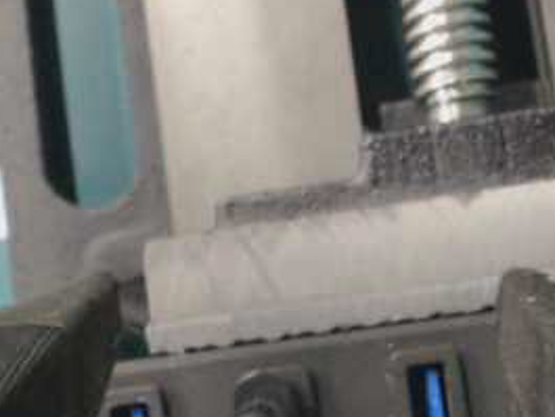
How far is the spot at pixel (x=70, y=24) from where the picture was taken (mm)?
258 mm
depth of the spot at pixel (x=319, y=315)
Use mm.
191 mm
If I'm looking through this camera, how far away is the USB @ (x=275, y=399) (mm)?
186 mm
